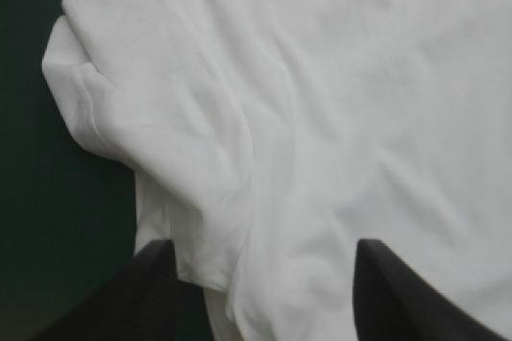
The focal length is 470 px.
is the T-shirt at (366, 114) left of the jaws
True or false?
False

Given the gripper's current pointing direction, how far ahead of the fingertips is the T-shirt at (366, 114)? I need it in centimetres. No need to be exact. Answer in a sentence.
Measured along the approach axis, the fingertips are short of the T-shirt at (366, 114) by 17 centimetres.

